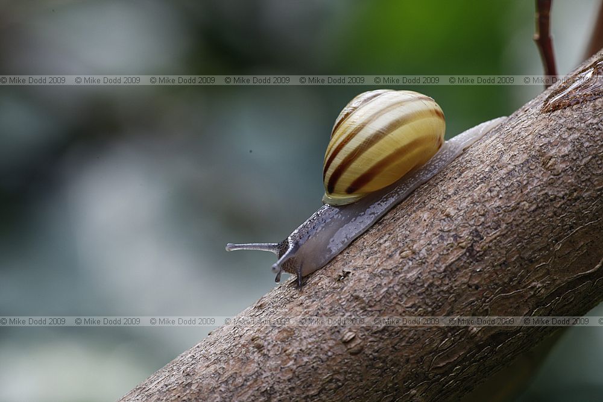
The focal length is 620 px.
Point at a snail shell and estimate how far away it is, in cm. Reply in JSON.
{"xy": [379, 142], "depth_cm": 8.1}
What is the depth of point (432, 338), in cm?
6.9
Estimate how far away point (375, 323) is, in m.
0.070
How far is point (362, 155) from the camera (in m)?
0.082
